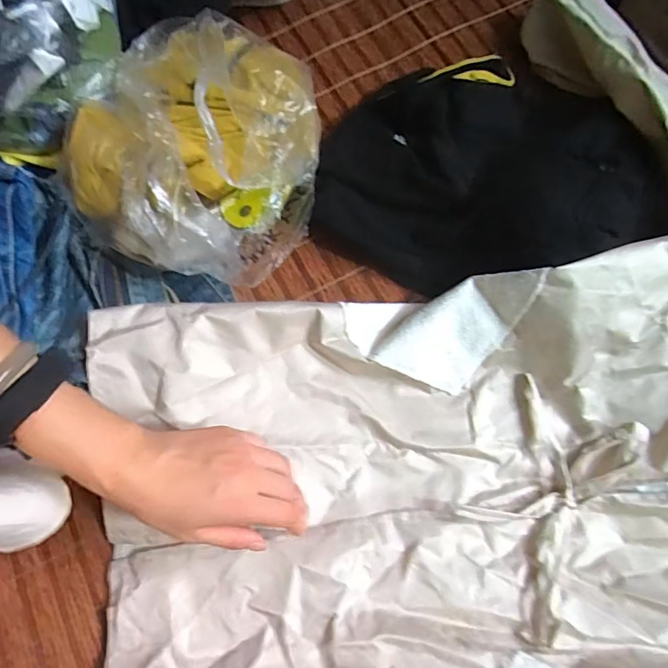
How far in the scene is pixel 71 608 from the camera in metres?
0.47

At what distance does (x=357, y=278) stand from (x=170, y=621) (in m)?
0.38

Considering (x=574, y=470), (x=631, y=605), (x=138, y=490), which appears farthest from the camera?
(x=574, y=470)

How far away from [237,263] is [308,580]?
307mm

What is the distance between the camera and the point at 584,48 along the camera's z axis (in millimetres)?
519

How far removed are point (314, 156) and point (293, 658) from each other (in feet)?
1.55

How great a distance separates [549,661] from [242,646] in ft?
0.83

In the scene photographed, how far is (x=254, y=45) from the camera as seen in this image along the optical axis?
1.761 ft

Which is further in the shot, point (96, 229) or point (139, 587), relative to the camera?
point (96, 229)

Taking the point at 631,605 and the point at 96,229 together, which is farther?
the point at 96,229

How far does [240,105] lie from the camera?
20.43 inches

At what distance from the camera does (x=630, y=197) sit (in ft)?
1.51

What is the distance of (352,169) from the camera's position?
554 mm

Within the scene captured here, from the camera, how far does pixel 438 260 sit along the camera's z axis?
499 mm

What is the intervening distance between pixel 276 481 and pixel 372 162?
364 millimetres

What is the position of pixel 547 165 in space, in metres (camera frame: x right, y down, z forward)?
(0.217, -0.172, 0.486)

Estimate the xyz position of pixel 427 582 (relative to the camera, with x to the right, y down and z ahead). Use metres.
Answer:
(0.082, 0.217, 0.428)

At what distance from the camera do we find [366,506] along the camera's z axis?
0.47 meters

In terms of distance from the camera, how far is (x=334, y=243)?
55.6 centimetres

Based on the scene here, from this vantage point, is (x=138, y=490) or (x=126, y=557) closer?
(x=138, y=490)

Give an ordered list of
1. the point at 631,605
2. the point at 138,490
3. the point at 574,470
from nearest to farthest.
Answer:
the point at 138,490, the point at 631,605, the point at 574,470

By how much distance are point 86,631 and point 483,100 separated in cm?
66.7

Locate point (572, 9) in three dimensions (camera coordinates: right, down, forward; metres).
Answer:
(0.267, -0.363, 0.531)
